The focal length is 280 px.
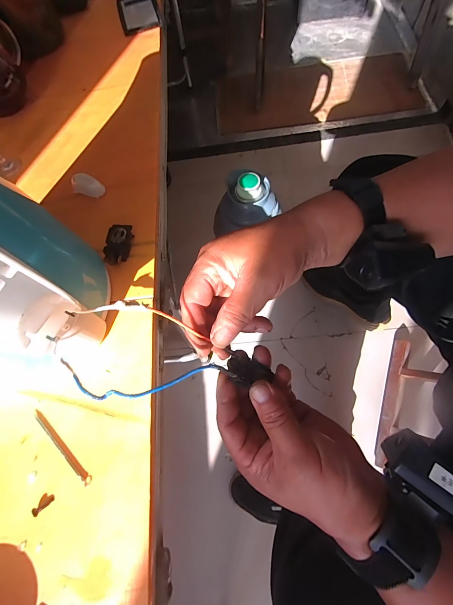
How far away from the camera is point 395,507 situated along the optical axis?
200 mm

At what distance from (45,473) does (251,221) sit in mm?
447

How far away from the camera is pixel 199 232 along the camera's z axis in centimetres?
92.3

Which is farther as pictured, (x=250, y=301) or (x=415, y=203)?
(x=415, y=203)

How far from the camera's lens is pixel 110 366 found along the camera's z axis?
0.243m

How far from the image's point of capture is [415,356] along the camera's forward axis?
2.225ft

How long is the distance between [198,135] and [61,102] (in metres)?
0.837

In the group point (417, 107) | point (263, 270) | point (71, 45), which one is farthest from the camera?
point (417, 107)

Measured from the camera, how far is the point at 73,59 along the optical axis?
1.415 ft

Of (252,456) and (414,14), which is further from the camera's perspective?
(414,14)

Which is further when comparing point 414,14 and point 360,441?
point 414,14

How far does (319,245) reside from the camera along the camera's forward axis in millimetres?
231

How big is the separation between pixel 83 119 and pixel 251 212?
281 millimetres

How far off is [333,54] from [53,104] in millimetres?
1306

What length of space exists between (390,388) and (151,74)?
0.799m

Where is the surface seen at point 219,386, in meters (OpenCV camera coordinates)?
(-0.006, 0.070, 0.230)

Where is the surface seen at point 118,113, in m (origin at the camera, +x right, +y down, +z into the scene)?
(-0.146, -0.256, 0.374)

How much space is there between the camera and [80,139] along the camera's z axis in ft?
1.185

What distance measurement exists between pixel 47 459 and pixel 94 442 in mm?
39

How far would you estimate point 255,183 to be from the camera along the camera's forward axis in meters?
0.472

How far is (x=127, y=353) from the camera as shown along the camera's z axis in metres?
0.245

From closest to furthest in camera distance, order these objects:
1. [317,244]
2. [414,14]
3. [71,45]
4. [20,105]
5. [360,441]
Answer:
1. [317,244]
2. [20,105]
3. [71,45]
4. [360,441]
5. [414,14]

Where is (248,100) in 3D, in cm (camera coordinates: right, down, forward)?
(9.5, -87.4, 119.4)
